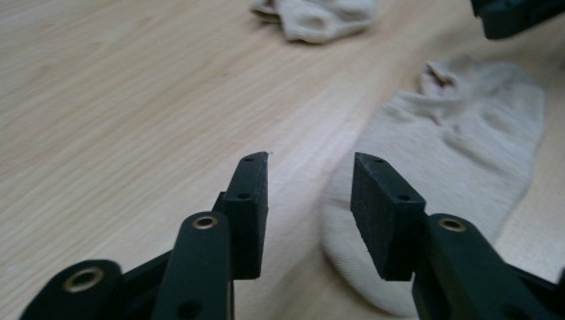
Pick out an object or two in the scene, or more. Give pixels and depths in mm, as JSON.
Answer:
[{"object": "sock", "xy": [452, 166], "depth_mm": 154}]

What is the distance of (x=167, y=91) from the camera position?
20.5cm

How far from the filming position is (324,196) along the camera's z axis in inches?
6.00

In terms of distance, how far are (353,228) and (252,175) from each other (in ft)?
0.246

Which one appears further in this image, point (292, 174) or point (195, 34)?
point (195, 34)

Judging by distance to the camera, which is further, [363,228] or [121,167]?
[121,167]

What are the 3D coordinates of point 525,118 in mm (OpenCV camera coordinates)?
(147, -26, 173)

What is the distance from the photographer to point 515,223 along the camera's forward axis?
0.458 feet

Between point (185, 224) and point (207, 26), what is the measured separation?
226mm

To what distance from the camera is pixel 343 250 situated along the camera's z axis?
134 millimetres

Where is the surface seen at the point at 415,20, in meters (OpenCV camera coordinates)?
(0.109, -0.114, 0.235)

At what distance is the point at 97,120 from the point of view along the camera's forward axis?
19.2 centimetres

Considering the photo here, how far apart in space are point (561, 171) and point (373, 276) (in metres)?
0.122

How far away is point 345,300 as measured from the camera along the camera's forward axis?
0.408 feet

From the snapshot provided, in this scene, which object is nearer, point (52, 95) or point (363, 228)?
point (363, 228)

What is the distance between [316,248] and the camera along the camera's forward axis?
5.41 inches

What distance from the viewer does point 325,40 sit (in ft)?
0.722

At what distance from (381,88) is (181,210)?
147 millimetres
